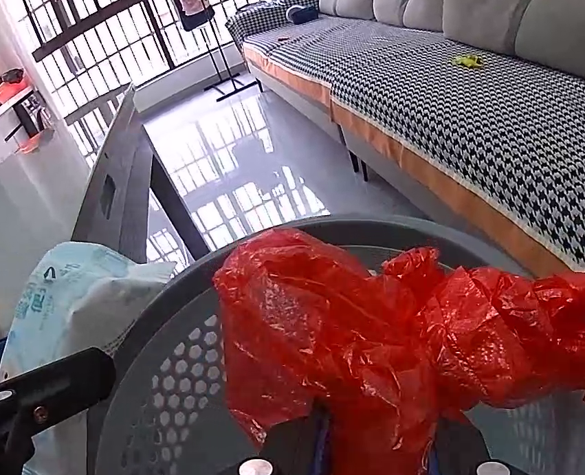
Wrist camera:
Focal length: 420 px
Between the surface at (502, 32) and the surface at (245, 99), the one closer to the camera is the surface at (502, 32).
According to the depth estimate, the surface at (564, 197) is 55.1 centimeters from the camera.
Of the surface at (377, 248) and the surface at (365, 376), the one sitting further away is the surface at (377, 248).
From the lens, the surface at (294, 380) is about 9.3 centimeters away.
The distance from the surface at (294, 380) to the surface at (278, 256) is 3.2 centimeters.
